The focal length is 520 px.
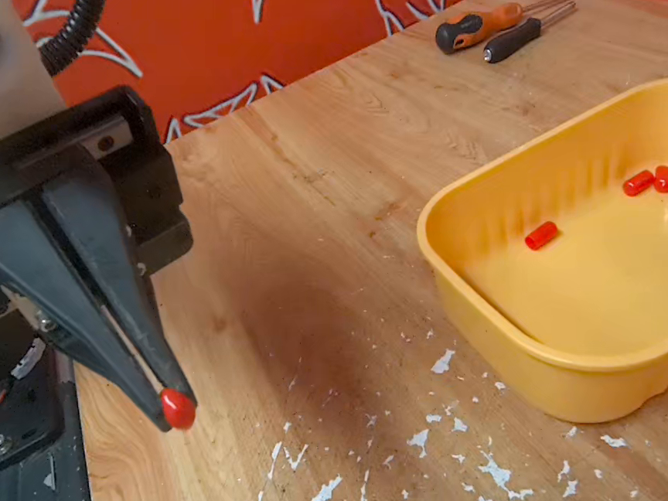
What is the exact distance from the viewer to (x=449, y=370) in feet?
1.05

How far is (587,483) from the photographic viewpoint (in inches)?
9.76

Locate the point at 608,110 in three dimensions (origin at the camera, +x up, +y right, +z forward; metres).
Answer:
(0.089, 0.192, 0.375)

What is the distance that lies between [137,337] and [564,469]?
0.723ft

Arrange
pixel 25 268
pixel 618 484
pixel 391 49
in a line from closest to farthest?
1. pixel 25 268
2. pixel 618 484
3. pixel 391 49

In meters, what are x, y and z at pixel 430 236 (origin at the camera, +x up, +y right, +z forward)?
(0.006, 0.060, 0.326)

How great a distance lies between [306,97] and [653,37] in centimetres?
38.8

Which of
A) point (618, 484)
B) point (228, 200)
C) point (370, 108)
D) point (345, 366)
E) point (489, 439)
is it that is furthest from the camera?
point (370, 108)

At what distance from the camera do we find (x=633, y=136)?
394 millimetres

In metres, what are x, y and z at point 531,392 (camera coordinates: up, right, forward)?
(-0.070, 0.105, 0.266)

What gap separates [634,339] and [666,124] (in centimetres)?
17.0

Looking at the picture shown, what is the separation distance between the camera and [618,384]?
0.23m

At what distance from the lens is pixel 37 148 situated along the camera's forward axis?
18.0 cm

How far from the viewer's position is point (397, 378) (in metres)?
0.32

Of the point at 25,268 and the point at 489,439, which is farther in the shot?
the point at 489,439

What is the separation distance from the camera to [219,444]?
0.32m

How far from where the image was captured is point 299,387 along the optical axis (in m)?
0.34

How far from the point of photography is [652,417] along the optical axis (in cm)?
26.6

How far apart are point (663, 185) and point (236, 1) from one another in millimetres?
546

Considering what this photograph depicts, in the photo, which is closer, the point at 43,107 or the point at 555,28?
the point at 43,107

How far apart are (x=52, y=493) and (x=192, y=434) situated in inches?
3.79

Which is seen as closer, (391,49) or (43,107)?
(43,107)

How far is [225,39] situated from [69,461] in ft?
1.79
